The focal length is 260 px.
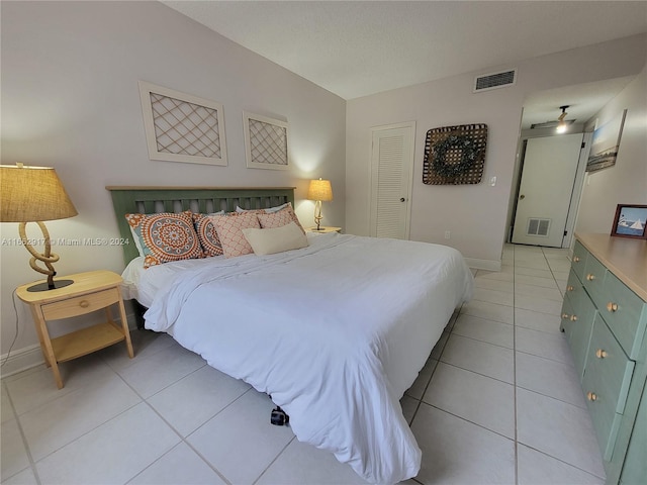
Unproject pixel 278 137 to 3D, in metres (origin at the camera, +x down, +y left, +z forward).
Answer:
(-1.28, 0.55, 3.20)

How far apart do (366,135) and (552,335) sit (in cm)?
347

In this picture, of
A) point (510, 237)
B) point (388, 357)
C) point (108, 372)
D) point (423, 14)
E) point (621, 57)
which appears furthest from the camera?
point (510, 237)

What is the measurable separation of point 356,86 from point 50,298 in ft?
13.0

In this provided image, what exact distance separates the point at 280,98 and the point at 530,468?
3.66 meters

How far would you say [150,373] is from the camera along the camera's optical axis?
1.68 m

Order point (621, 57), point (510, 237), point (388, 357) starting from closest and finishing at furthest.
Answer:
point (388, 357) < point (621, 57) < point (510, 237)

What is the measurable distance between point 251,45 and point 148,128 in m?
1.42

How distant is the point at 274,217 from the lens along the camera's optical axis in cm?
248

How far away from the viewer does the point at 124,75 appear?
6.38 ft

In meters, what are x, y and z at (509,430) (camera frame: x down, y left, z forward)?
(0.91, -0.90, 1.26)

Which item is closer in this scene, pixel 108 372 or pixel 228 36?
pixel 108 372

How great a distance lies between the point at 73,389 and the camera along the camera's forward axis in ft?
5.07

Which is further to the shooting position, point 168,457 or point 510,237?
point 510,237

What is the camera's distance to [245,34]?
98.1 inches

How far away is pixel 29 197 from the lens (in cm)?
140

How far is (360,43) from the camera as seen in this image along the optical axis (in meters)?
2.63

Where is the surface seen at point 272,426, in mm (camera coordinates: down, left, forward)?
(924, 256, 1309)

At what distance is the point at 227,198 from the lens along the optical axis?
268 cm

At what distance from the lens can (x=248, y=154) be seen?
284cm

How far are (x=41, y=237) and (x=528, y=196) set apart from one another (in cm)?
662

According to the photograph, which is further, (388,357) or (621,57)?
(621,57)

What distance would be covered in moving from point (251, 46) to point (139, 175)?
177 cm
